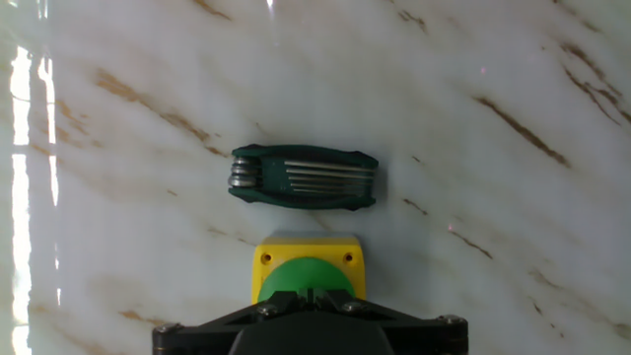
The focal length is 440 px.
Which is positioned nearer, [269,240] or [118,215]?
[269,240]

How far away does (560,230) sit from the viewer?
34.9 centimetres

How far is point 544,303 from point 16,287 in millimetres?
418

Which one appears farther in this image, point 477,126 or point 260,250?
point 477,126

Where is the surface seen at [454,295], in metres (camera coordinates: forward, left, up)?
(0.351, -0.107, -0.096)

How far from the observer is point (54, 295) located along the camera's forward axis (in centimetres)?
35.6

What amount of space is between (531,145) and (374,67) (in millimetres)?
137

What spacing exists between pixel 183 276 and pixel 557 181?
0.303 meters

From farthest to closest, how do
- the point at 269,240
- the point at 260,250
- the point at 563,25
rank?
the point at 563,25 → the point at 269,240 → the point at 260,250

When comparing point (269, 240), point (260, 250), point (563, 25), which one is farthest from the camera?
point (563, 25)

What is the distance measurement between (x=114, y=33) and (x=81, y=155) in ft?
0.329

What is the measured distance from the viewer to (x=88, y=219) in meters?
0.355

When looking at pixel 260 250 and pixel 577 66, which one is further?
pixel 577 66

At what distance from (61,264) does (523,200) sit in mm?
368

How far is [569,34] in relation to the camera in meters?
0.348

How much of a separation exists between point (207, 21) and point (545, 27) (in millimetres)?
265

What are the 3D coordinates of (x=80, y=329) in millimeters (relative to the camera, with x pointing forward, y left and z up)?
(356, 189, -124)

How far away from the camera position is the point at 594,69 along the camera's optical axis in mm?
348

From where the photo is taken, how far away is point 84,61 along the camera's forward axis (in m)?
0.355

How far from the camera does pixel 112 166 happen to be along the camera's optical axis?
0.355 meters

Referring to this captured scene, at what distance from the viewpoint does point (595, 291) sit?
349 mm

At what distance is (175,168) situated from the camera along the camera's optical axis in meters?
0.354

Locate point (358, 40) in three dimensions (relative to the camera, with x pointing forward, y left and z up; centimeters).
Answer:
(35.1, -3.1, 10.4)
